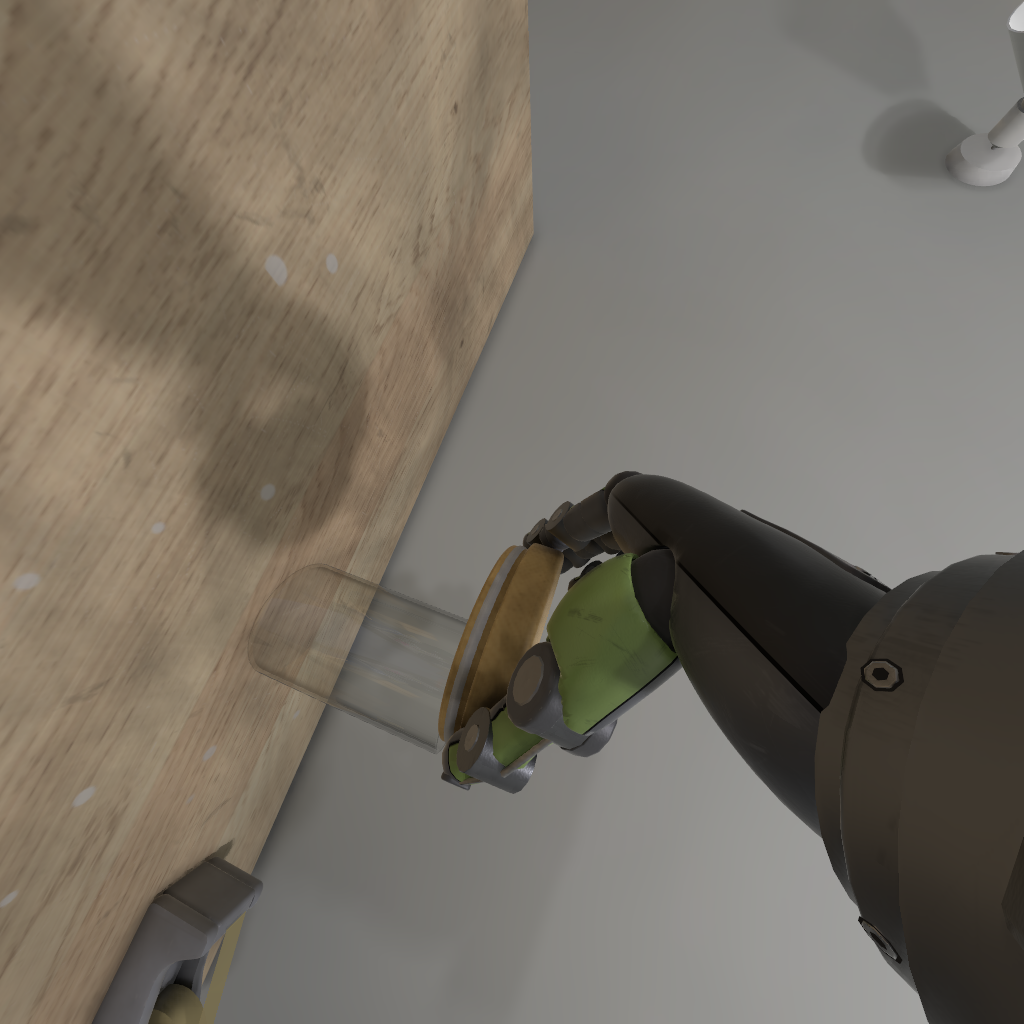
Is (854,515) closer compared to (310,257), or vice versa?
(310,257)

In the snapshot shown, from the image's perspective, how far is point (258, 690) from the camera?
1.041 ft

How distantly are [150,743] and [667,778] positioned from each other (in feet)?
1.466

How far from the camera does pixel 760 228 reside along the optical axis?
1.897ft

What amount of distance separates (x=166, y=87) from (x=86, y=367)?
0.117m

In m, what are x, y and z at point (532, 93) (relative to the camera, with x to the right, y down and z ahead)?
(0.039, -0.792, 0.705)

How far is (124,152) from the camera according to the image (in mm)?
144

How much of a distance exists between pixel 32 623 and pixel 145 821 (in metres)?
0.186

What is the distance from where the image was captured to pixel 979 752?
0.110 ft

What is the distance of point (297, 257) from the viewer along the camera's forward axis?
0.226 meters

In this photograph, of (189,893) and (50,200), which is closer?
(50,200)

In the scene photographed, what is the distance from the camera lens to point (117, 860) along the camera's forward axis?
0.239 m

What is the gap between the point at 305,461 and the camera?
0.286m

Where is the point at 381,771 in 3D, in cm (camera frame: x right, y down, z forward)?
(-14.7, 29.2, 42.0)

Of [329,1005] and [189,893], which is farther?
[329,1005]

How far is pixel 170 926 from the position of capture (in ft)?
0.884

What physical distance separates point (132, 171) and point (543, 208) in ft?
2.100

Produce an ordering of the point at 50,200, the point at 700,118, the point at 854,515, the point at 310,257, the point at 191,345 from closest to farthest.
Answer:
the point at 50,200
the point at 191,345
the point at 310,257
the point at 854,515
the point at 700,118

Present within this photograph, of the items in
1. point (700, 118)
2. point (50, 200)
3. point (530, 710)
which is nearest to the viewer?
point (530, 710)

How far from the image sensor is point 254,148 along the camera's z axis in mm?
186

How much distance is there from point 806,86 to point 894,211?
0.307m

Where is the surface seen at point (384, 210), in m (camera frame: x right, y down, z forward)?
(-0.096, -0.228, 0.282)

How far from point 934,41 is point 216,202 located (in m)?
1.213
